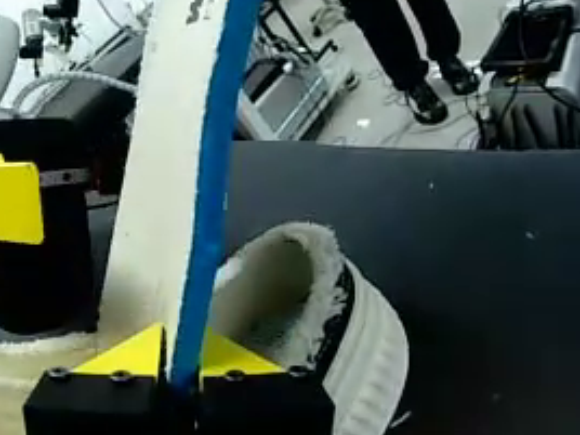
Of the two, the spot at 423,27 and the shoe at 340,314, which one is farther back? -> the spot at 423,27
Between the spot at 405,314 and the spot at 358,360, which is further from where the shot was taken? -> the spot at 405,314
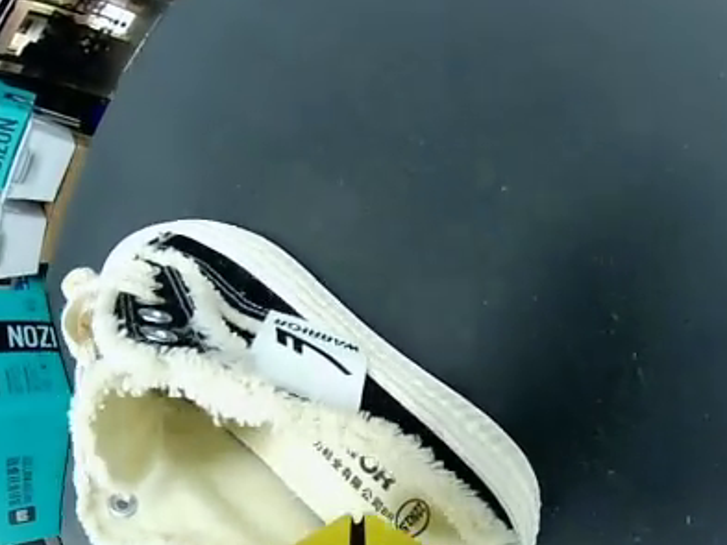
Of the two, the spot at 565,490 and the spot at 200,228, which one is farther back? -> the spot at 200,228
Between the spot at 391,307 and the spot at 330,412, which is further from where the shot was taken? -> the spot at 391,307
